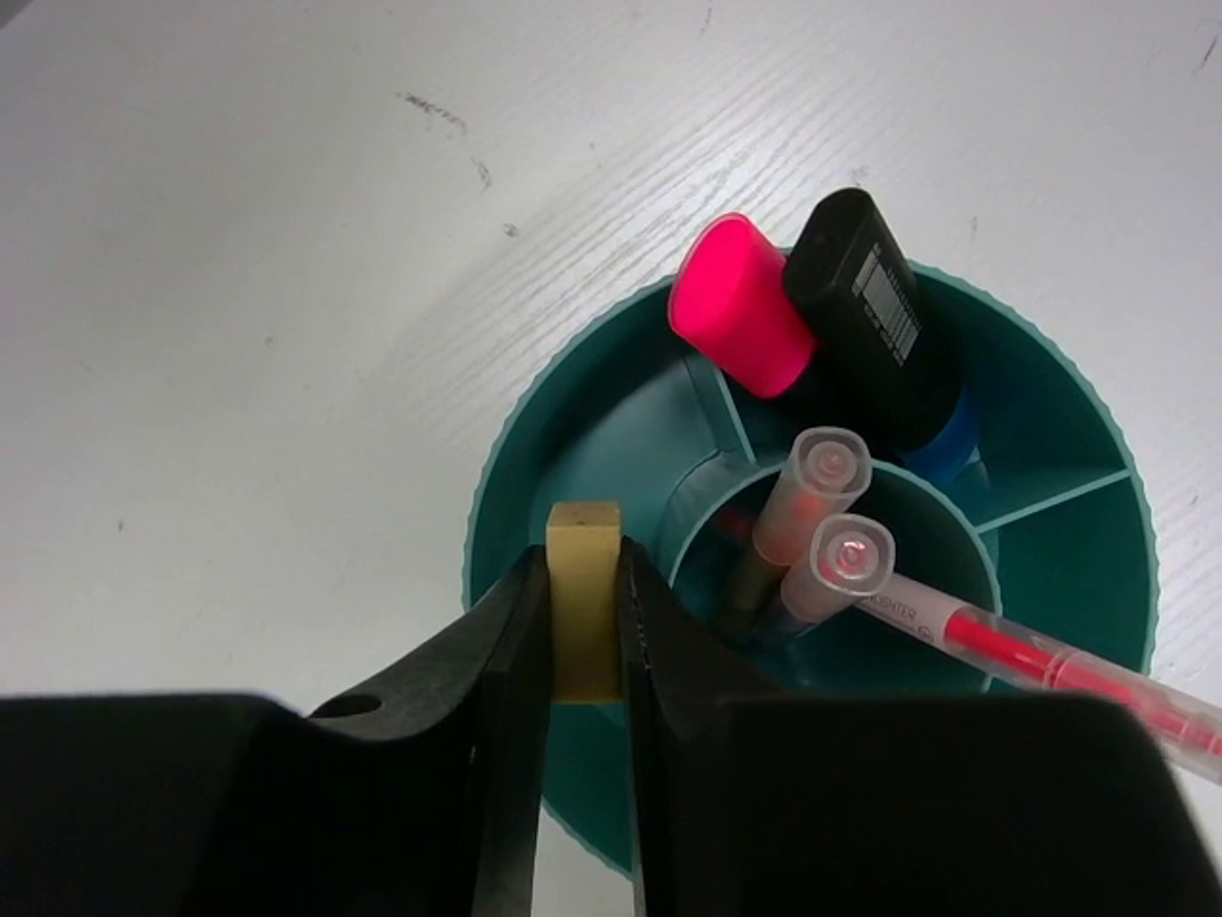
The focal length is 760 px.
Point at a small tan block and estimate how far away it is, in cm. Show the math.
Position in the image: (587, 543)
Endpoints: (583, 503), (583, 703)
Size in the image = 703 - 503 = 200 px
True size ≈ 3.6 cm
Depth = focal length × true size / size in the image = 760 × 3.6 / 200 = 13.7 cm
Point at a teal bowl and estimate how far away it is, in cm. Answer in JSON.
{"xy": [560, 434], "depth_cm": 21.4}
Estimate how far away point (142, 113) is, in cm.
26.4
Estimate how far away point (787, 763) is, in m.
0.032
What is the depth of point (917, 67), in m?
0.250
